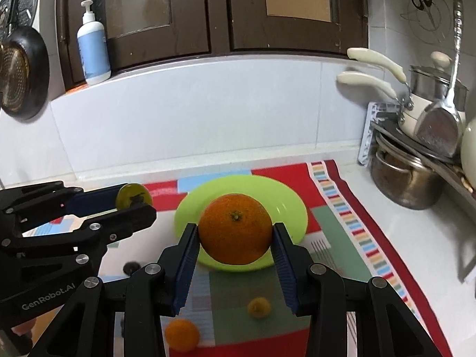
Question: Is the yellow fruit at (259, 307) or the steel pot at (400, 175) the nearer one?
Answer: yellow fruit

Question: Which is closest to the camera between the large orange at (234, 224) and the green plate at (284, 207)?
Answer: large orange

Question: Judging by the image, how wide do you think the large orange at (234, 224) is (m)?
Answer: 0.039

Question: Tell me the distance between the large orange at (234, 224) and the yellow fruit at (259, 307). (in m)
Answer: 0.166

